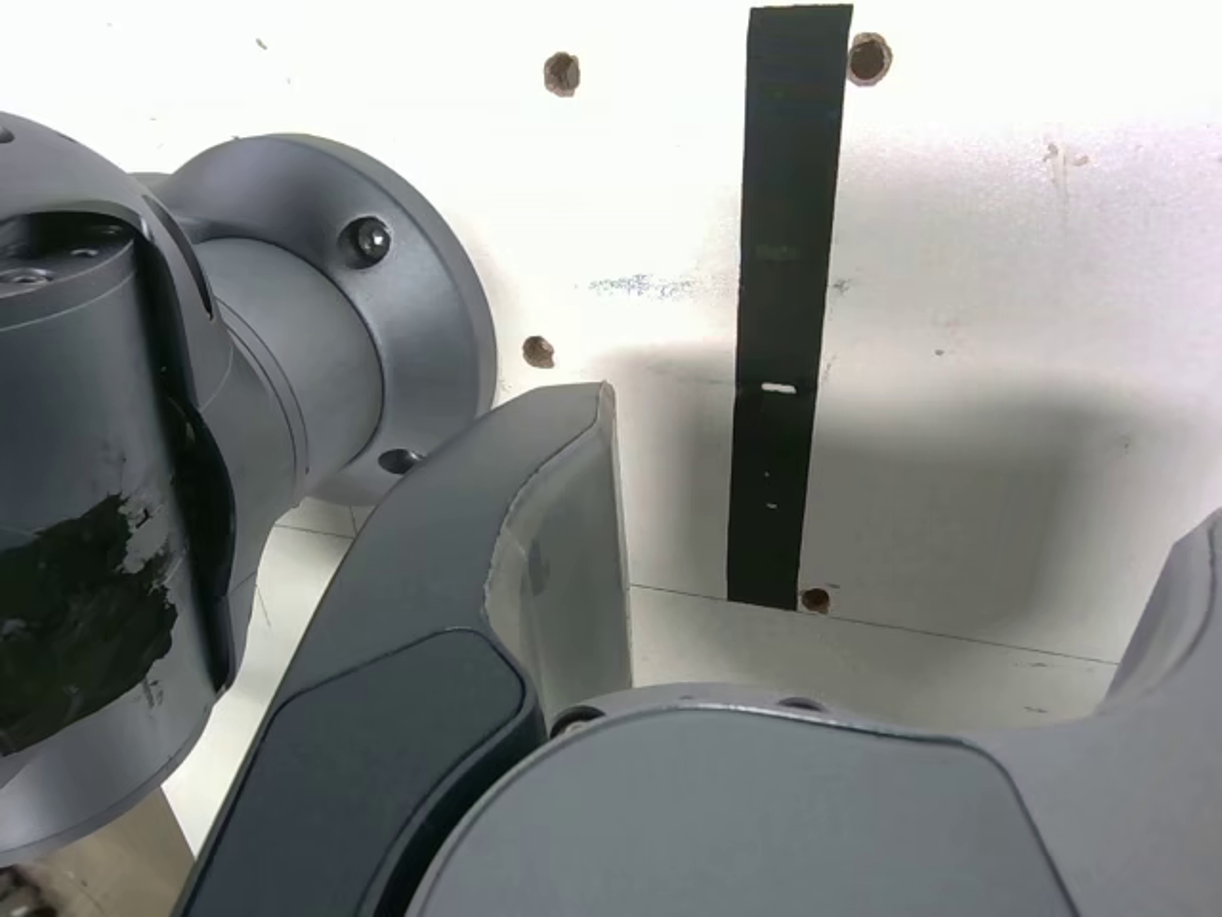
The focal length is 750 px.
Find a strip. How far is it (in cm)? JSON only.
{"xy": [783, 306], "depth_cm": 17.4}
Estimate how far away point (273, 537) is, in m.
0.265
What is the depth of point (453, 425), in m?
0.200
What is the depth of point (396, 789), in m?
0.061
